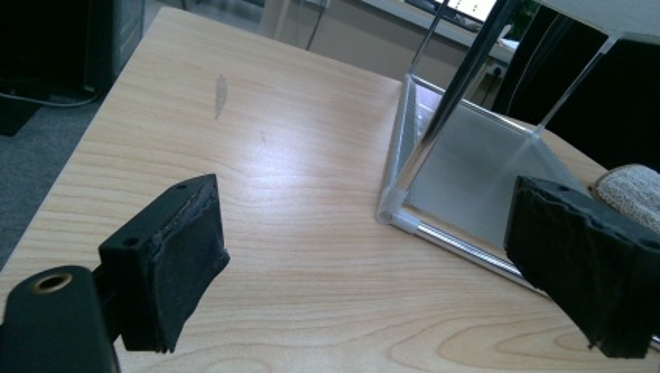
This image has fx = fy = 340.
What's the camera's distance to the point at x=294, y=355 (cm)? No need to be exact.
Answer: Approx. 13 centimetres
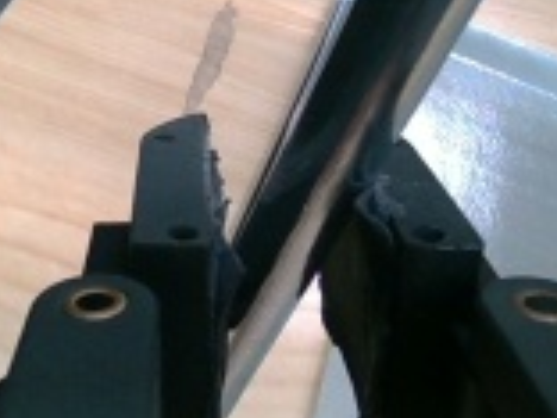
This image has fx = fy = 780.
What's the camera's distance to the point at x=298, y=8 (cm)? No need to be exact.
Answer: Approx. 33 centimetres
